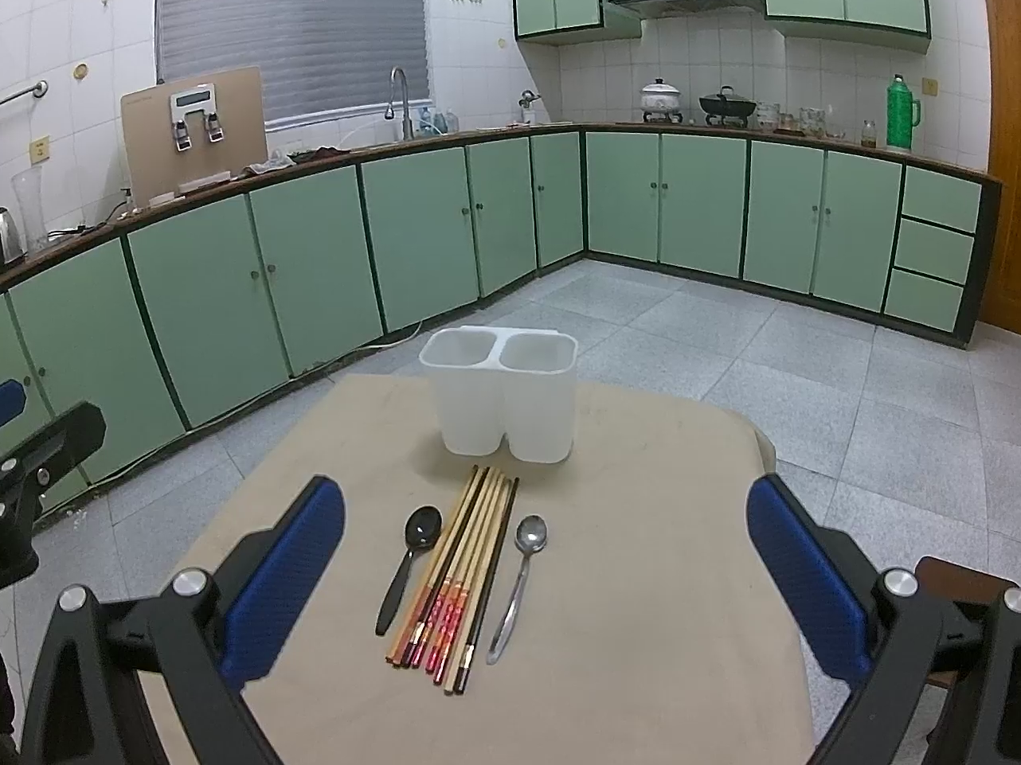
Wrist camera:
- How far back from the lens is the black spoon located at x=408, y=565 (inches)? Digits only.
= 15.2
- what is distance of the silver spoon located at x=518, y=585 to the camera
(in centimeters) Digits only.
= 36.9
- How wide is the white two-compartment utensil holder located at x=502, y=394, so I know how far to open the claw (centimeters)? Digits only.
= 14.5
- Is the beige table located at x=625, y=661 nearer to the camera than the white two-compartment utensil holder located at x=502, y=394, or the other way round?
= beige table
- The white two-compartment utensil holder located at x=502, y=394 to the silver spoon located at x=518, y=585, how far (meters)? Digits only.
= 0.184
